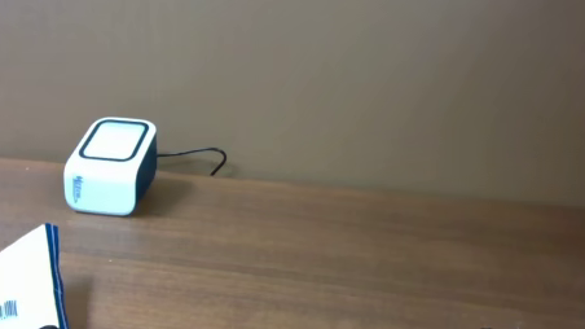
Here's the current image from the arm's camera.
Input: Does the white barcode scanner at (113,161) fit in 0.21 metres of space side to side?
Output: Yep
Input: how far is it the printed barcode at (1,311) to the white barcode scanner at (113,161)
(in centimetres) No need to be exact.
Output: 23
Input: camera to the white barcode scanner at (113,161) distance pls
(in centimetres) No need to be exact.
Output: 50
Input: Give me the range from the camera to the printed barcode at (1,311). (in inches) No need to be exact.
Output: 12
